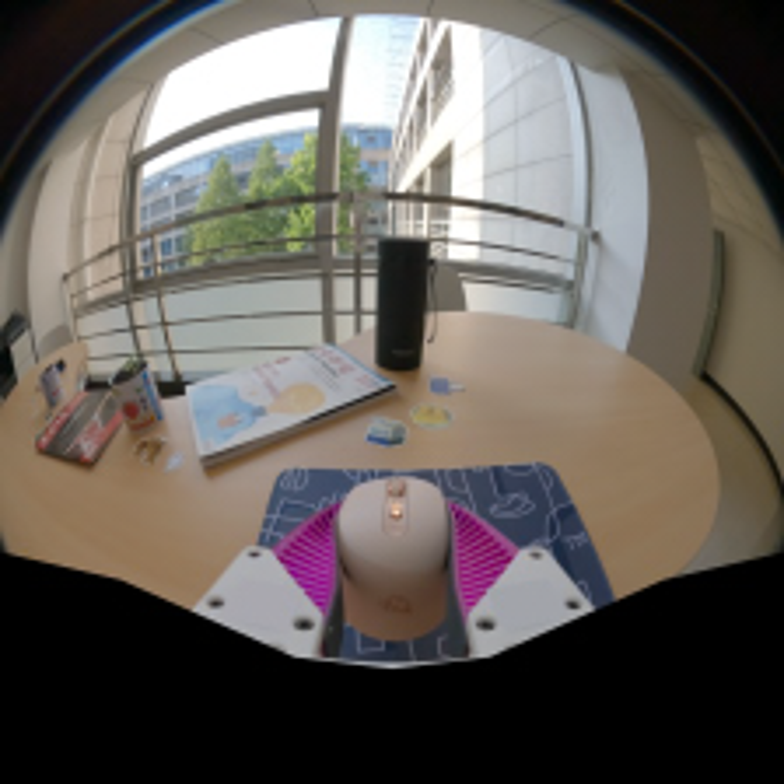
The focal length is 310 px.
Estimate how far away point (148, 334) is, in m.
1.622
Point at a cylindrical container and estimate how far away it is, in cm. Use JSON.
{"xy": [404, 264], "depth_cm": 42.5}
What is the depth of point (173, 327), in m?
1.592
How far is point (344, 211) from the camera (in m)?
1.399
